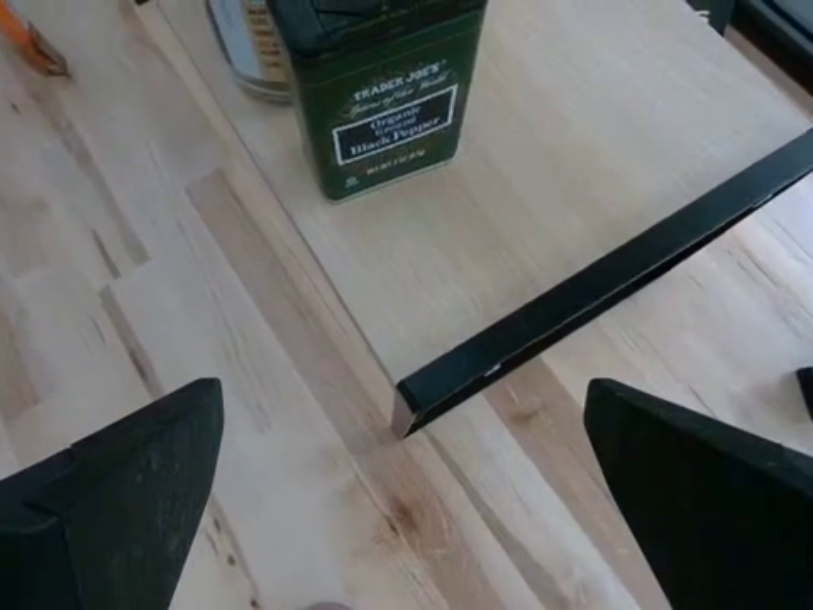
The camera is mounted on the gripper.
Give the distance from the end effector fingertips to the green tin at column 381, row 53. roughly 9.9 cm
